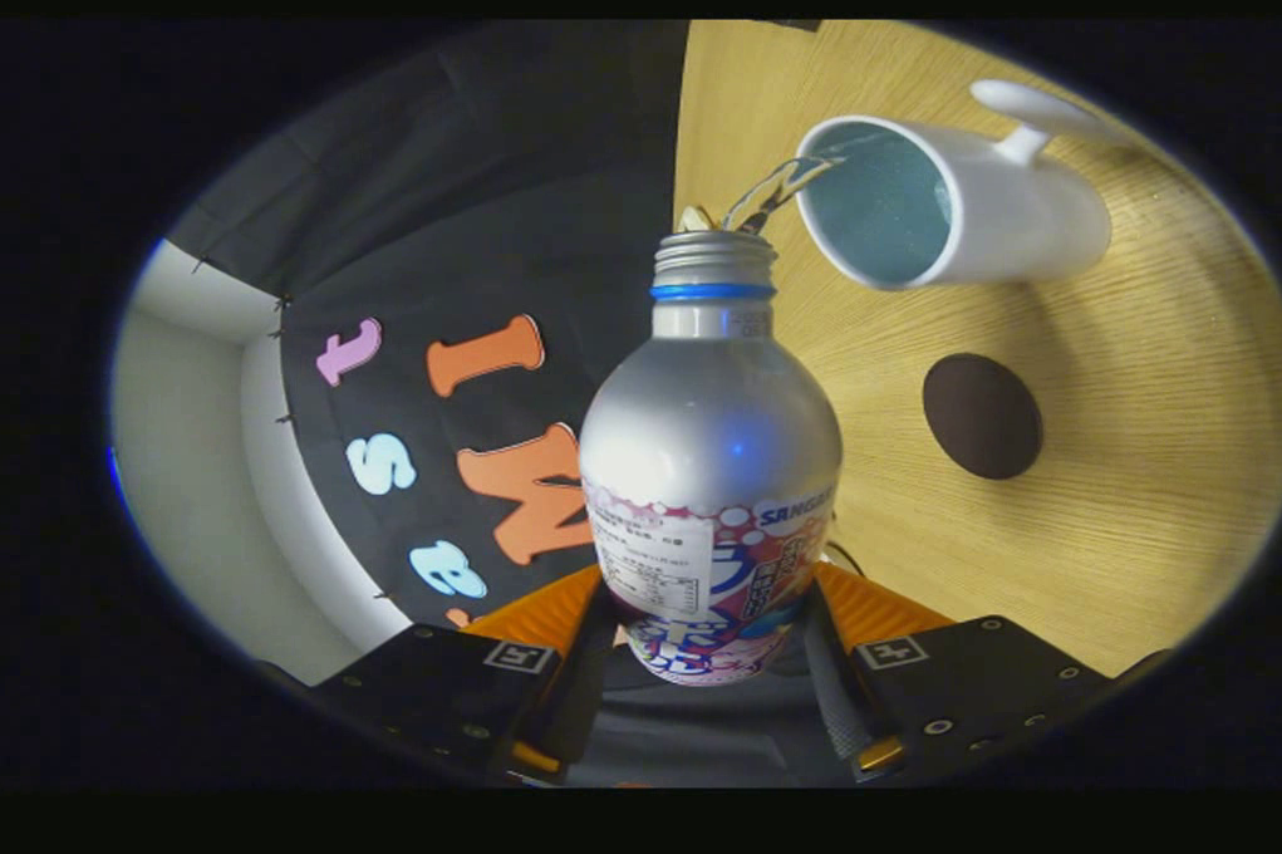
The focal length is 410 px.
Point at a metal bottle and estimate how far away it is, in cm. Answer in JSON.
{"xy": [708, 446], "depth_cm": 7.7}
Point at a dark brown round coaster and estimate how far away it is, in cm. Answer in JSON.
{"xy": [981, 412], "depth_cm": 16.1}
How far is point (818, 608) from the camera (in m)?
0.103
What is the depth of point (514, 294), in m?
0.706
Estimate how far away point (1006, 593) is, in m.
0.170
